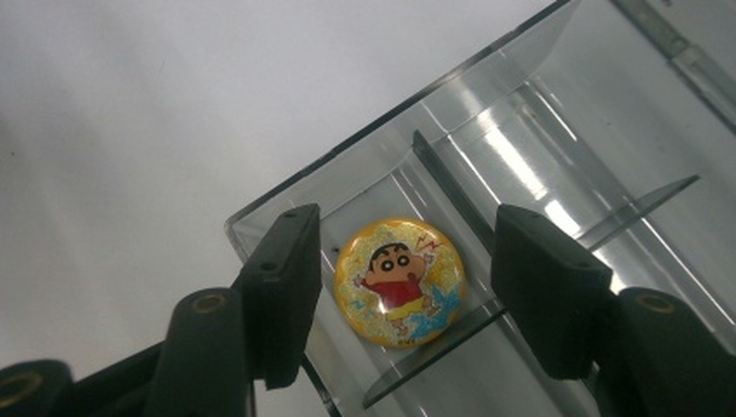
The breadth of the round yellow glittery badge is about 42 mm.
